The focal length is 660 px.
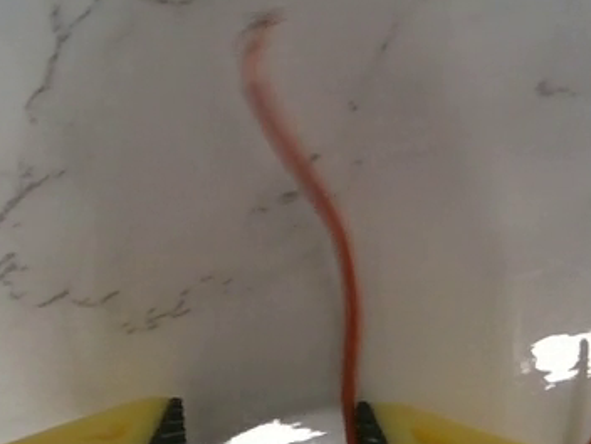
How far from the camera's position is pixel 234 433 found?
0.319ft

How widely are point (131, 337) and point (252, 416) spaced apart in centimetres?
2.1

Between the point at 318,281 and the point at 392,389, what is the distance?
19 mm

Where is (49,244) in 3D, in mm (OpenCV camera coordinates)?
(-34, 3, 90)

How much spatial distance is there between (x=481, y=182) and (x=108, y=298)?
0.053m

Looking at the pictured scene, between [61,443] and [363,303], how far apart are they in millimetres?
41

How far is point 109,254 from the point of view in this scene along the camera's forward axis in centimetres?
9.0

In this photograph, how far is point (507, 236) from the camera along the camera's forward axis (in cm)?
8.7

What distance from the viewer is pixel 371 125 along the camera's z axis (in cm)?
8.3

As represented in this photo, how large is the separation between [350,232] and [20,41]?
4.9cm

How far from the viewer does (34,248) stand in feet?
0.297

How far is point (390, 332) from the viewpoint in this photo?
0.300 feet

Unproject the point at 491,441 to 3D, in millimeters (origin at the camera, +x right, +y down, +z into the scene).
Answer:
(22, 25, 79)

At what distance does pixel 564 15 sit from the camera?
0.078m

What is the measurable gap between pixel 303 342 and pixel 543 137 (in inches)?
1.62

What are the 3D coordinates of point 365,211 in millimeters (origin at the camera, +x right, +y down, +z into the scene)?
(9, -2, 87)

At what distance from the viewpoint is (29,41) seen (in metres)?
0.082

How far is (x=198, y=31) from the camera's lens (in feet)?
0.266
